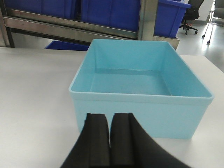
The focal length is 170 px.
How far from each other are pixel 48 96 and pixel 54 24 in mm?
395

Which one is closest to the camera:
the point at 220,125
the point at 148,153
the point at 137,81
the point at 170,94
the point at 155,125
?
the point at 148,153

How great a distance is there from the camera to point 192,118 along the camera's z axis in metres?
0.32

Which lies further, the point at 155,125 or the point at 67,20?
the point at 67,20

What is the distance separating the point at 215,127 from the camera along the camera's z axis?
1.274 feet

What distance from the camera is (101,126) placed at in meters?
0.09

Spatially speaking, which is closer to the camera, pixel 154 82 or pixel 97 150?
pixel 97 150

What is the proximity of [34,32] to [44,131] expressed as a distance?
0.52 meters

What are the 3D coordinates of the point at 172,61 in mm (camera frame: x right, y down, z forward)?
(167, -48, 483)

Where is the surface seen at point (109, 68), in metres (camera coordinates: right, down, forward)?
(-0.007, -0.034, 0.608)

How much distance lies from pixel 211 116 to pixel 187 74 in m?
0.13

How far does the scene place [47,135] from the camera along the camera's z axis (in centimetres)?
35.7

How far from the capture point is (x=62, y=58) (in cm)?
68.4

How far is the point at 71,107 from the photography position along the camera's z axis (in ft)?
1.42

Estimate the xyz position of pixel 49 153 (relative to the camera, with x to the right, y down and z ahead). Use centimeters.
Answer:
(-11.5, 13.8, 32.1)

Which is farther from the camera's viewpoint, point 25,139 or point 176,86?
point 176,86

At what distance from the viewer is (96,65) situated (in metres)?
0.60

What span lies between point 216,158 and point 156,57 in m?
0.34

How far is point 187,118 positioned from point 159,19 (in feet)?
1.72

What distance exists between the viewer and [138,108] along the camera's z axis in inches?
12.19

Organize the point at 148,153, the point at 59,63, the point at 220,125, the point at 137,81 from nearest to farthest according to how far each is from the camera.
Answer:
1. the point at 148,153
2. the point at 220,125
3. the point at 137,81
4. the point at 59,63

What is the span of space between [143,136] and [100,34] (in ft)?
2.20

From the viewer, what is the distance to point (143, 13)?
66.1 cm
